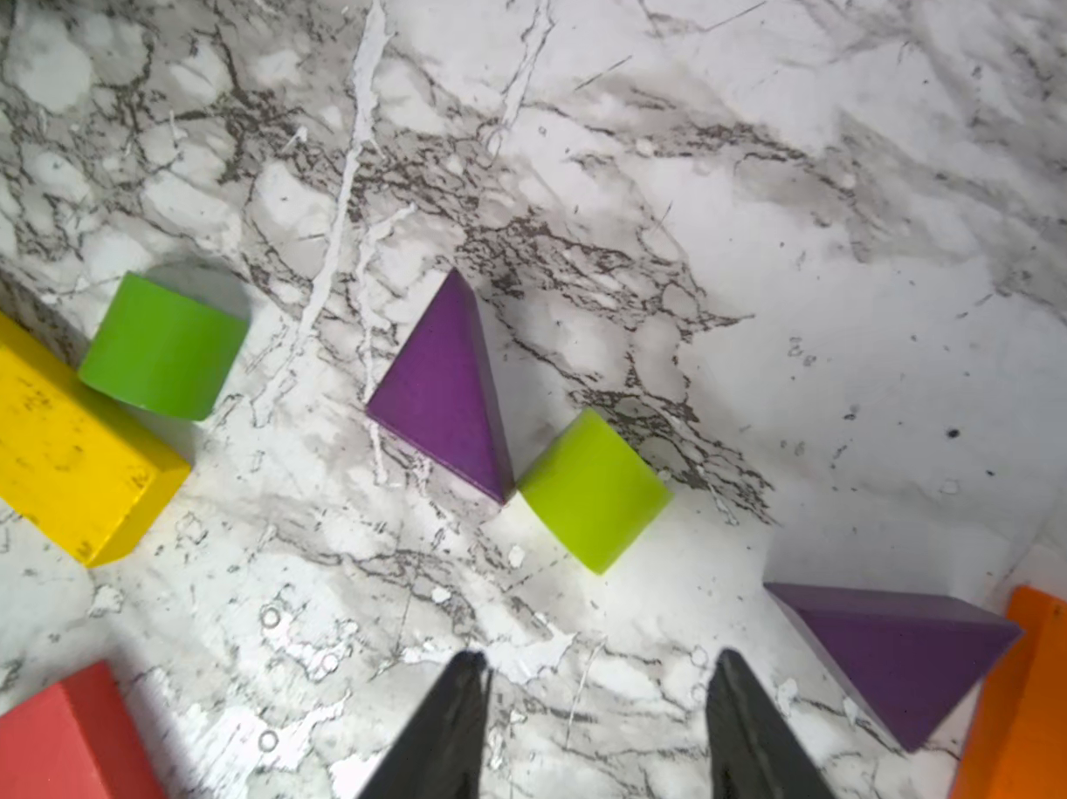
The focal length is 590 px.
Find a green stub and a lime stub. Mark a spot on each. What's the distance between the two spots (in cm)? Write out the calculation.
Green stub: pixel (162, 358), depth ≈ 15.9 cm
Lime stub: pixel (594, 489), depth ≈ 15.7 cm
Offset in the image plane ≈ 12.1 cm
Depth offset = 15.9 - 15.7 = 0.2 cm
Straight-line distance = √(offset in the image plane² + depth offset²) = √(12.1² + 0.2²) = 12.1 cm
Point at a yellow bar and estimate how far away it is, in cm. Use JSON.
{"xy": [9, 413], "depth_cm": 15.6}
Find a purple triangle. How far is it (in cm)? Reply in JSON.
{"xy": [898, 658], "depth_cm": 14.3}
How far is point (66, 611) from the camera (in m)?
0.164
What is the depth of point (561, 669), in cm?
16.7
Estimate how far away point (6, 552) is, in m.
0.165
